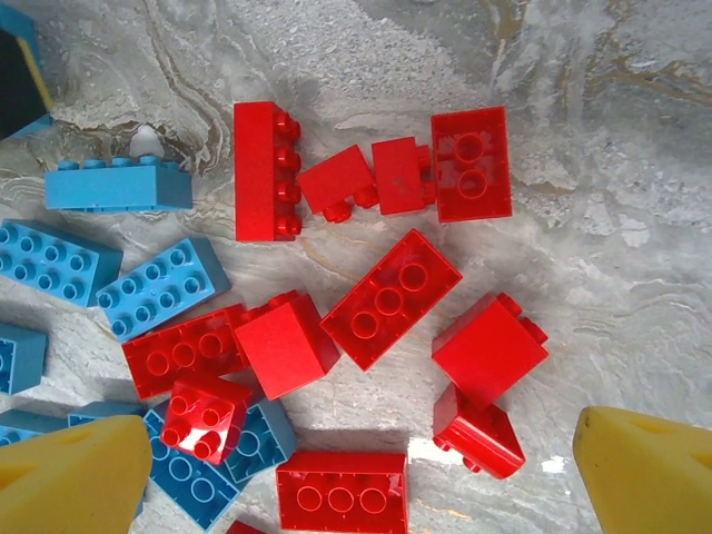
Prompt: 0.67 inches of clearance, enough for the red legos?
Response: no

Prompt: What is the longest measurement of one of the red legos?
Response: 2.5 inches

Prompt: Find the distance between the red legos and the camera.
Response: 8.0 inches

